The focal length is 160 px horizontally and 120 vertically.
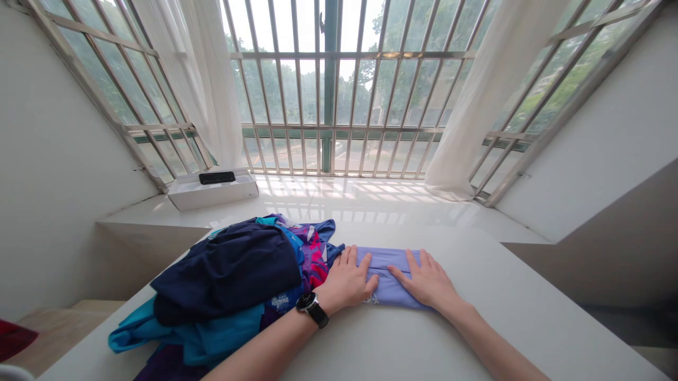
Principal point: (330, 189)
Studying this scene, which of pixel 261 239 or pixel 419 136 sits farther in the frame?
pixel 419 136

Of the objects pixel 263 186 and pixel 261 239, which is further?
pixel 263 186

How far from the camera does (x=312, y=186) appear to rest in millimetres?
1281

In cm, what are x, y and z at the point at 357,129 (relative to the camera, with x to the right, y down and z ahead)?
(16.6, -48.2, 99.3)

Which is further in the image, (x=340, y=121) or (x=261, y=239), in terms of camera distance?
(x=340, y=121)

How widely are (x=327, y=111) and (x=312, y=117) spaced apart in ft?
0.370

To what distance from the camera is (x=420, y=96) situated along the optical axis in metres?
0.869

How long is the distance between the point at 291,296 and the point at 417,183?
3.501 ft

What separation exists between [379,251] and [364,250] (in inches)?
1.66

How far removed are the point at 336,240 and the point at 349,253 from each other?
142.7 centimetres

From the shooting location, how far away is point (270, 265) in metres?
0.321

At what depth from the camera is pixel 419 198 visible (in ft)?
2.991

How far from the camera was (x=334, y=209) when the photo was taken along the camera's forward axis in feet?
4.879

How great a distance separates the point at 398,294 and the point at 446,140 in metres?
0.955

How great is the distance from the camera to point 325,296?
0.287m

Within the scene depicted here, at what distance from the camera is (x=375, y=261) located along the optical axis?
40.4 centimetres

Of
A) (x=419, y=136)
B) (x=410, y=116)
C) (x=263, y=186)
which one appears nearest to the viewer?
(x=410, y=116)

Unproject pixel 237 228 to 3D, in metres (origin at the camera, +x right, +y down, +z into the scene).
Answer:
(-0.222, 0.124, 0.391)

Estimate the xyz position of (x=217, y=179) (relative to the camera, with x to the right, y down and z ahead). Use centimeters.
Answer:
(-63.3, -7.5, 92.4)

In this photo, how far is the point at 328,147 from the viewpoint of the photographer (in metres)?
1.138

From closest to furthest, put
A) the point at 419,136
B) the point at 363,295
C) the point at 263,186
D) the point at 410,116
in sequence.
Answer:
the point at 363,295, the point at 410,116, the point at 419,136, the point at 263,186

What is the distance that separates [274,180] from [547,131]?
1416 mm

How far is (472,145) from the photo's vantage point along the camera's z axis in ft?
2.750
